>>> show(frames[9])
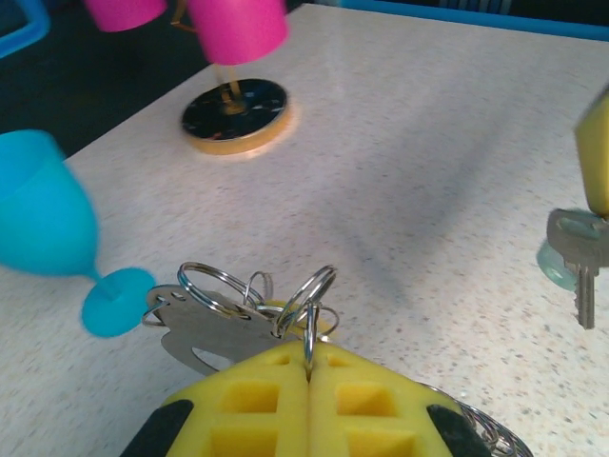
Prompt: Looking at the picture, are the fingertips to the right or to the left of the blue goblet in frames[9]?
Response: right

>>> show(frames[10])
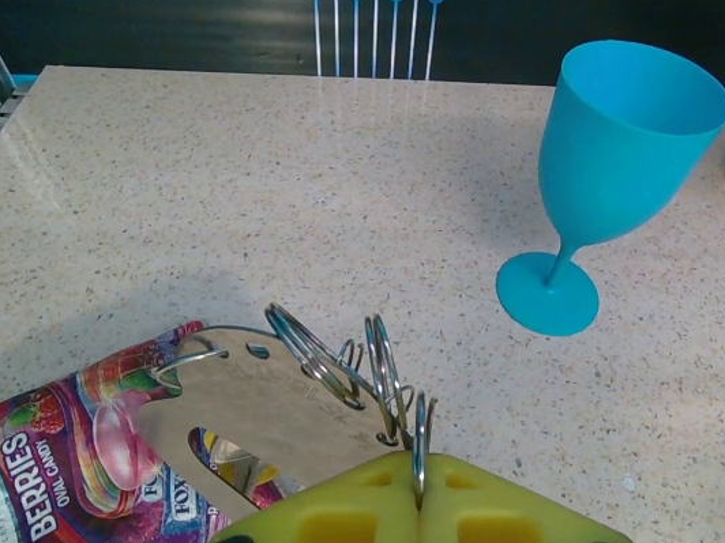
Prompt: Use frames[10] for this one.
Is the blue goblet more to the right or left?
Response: right

